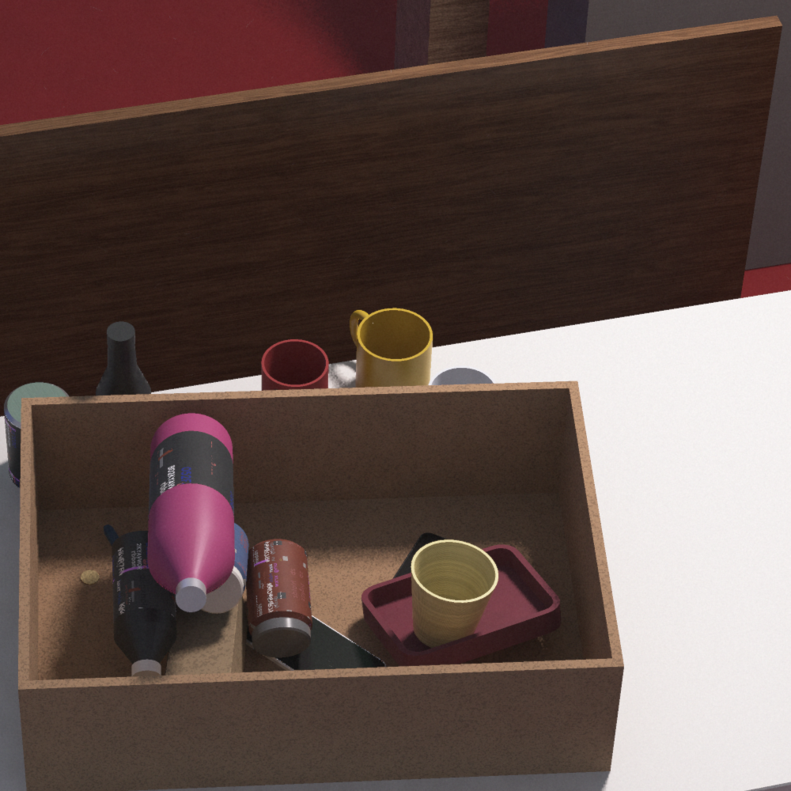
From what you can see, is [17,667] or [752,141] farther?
[752,141]

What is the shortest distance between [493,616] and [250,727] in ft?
1.073

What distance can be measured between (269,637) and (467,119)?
81.9 cm

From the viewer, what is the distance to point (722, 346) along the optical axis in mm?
3683

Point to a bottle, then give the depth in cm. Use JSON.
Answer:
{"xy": [191, 509], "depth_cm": 315.3}

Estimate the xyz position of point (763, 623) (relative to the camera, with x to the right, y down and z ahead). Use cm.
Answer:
(39.8, 24.7, 338.5)

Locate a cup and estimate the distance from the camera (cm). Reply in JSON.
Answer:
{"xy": [450, 590], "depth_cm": 331.1}

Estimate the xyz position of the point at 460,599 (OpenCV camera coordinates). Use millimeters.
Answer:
(69, 216, 3312)

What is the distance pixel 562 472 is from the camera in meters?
3.462

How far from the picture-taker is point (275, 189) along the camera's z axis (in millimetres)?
3803

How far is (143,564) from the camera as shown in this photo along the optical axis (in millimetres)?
3244

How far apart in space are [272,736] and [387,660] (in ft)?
0.713

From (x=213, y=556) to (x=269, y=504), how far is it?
0.364 m

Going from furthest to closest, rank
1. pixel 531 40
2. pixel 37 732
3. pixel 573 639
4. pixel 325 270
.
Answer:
pixel 531 40 → pixel 325 270 → pixel 573 639 → pixel 37 732

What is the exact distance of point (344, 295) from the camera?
396.1 cm

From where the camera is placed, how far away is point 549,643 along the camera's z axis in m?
3.351

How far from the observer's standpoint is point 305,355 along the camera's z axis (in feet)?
11.718

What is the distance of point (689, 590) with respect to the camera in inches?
134.43
